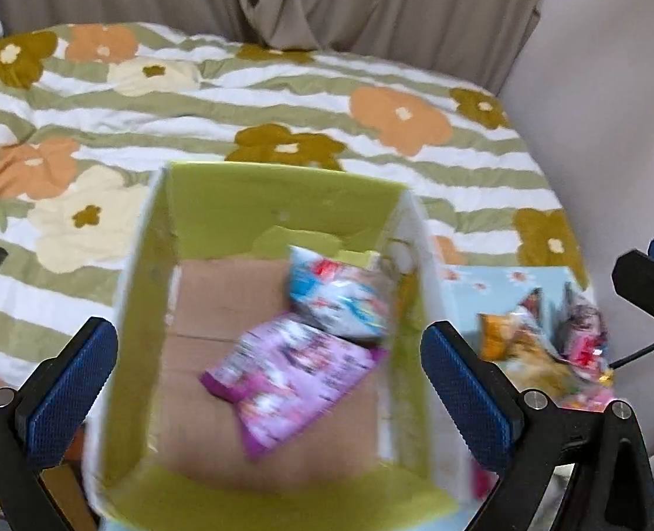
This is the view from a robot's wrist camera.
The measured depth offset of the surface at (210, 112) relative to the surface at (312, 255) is 44.9 centimeters.
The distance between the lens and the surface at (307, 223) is 38.6 centimeters.
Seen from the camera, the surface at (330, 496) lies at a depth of 27.1 centimeters.
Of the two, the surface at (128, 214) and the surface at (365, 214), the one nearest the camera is the surface at (365, 214).
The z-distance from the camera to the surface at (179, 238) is 35.3 centimeters.
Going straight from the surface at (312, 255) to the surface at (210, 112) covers 62.5 centimeters.
